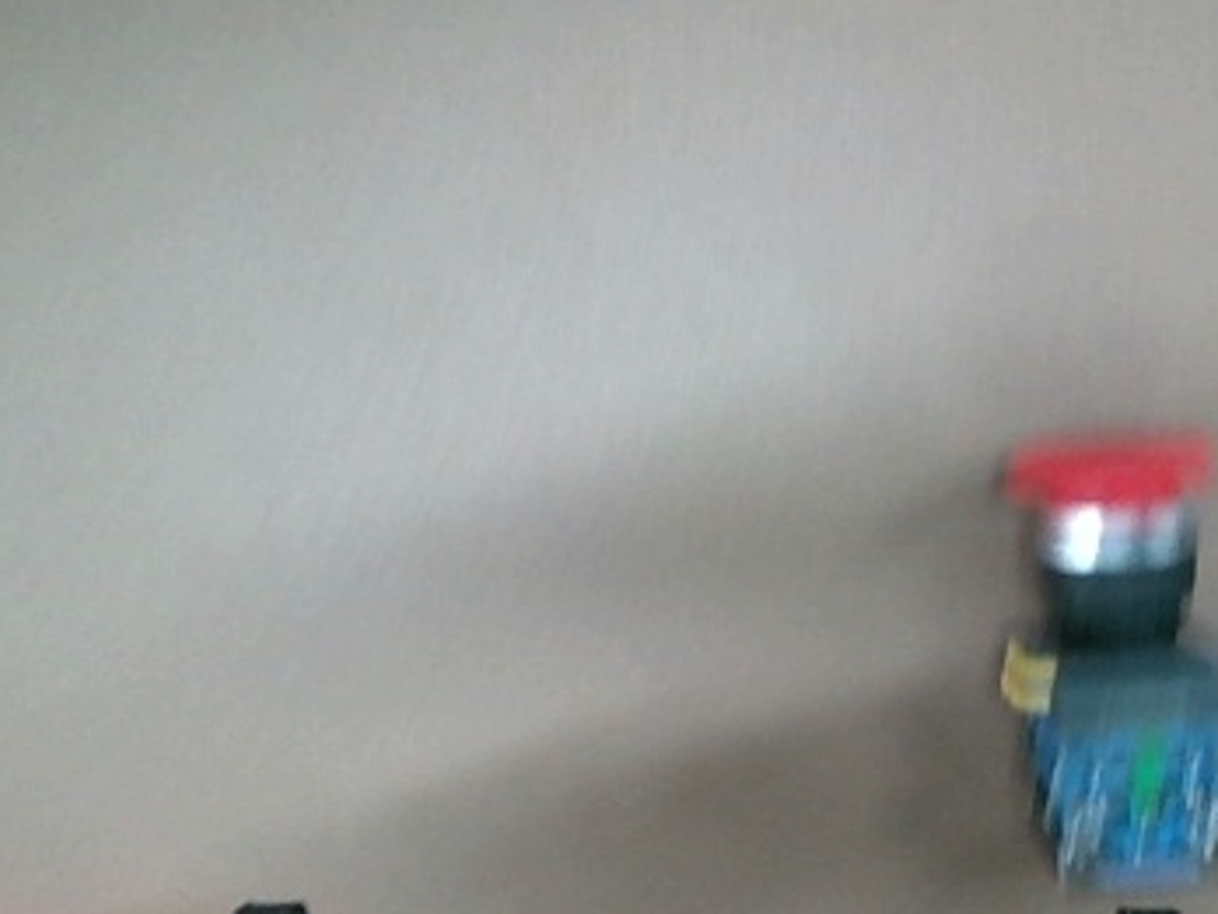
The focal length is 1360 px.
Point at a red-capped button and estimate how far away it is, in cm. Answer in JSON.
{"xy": [1114, 471], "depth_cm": 25.1}
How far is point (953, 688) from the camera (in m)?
0.271
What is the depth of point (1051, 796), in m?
0.250
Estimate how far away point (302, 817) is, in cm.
26.3
